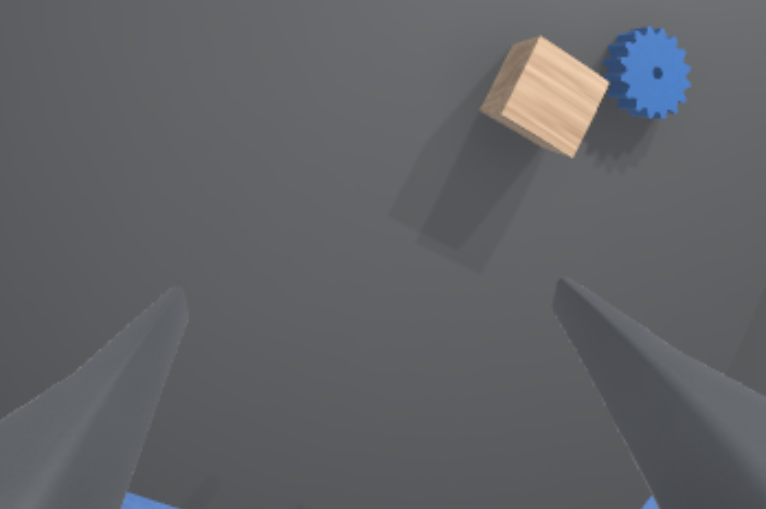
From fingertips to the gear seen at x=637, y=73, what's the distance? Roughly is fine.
18 centimetres away.
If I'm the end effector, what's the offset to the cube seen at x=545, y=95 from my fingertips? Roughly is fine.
Move the gripper 8 centimetres right, 5 centimetres up and 8 centimetres forward.
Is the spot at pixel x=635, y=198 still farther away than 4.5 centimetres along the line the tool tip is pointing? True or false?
true
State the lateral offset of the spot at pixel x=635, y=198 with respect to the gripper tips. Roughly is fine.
It comes to 16 centimetres right.
